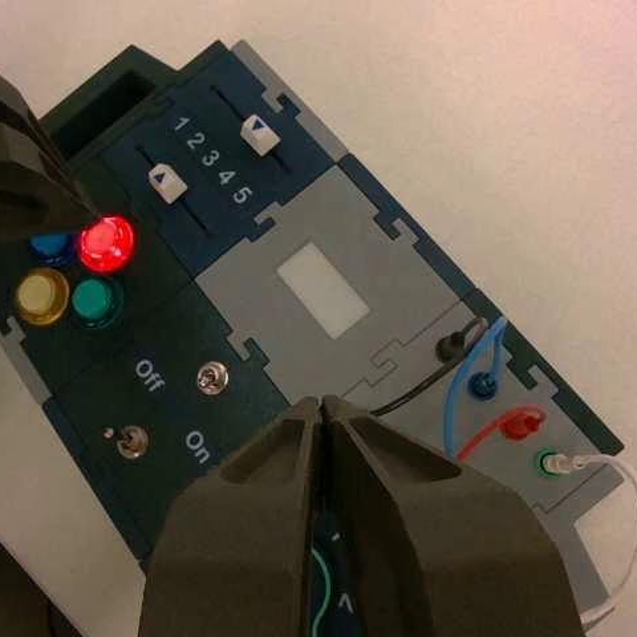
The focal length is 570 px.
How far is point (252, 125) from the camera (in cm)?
30.4
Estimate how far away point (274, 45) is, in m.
0.339
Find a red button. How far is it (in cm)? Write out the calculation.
Position in the image: (108, 239)
Edge pixels: (107, 216), (107, 272)
Apparent span = 272 - 216 = 56 px
Physical span ~ 3.1 cm
Depth = focal length * physical span / apparent span = 570 * 3.1 / 56 = 31.6 cm
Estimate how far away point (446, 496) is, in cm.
8.4
